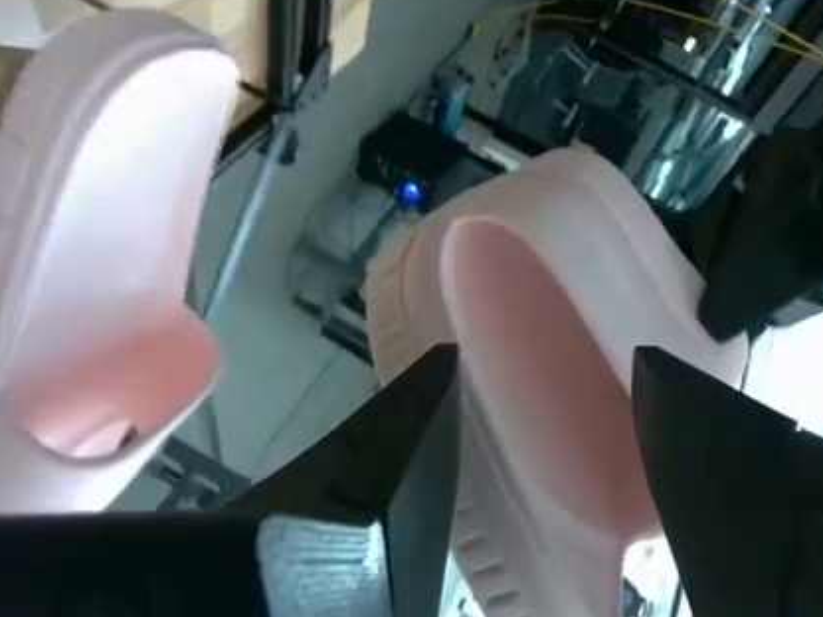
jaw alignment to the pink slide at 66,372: left by 16.6 centimeters and down by 6.3 centimeters
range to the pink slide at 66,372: 23.0 centimeters
